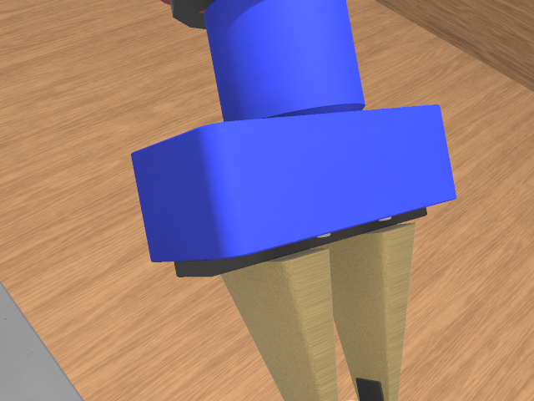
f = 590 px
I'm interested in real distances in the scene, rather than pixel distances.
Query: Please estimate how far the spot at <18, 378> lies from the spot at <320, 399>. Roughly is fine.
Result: about 405mm
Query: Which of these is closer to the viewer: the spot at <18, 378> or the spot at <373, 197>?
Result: the spot at <373, 197>
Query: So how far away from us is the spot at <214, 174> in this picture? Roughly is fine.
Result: about 175mm
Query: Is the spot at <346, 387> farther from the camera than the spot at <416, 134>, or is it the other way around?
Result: the spot at <346, 387>
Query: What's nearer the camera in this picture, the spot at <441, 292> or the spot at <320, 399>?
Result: the spot at <320, 399>
